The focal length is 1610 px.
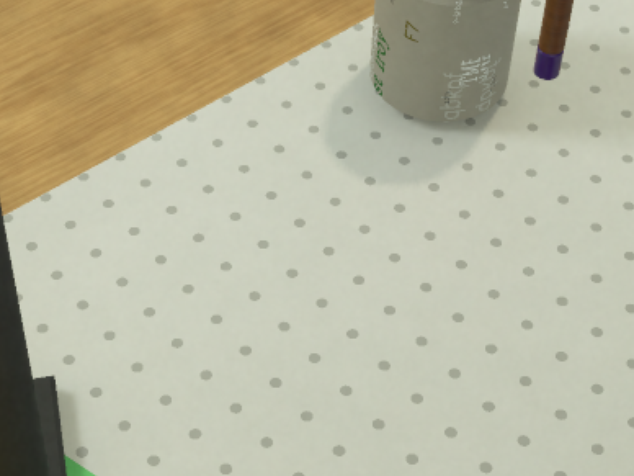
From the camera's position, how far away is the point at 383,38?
765 mm

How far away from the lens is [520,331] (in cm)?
71.1

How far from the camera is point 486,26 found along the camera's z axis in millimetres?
740

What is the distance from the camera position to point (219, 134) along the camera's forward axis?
0.782m

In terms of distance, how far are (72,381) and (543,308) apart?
210 millimetres

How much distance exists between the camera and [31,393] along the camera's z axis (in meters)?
0.538

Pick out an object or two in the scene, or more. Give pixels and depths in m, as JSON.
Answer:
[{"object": "jar", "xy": [446, 0], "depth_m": 0.726}]

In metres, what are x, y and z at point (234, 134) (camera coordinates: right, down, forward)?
(-0.040, -0.050, 0.782)

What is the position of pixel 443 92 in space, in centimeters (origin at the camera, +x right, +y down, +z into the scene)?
(6.0, -6.9, 76.8)

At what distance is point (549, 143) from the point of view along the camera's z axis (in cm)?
78.4

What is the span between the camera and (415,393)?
68.8cm

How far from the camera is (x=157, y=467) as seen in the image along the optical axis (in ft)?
2.168
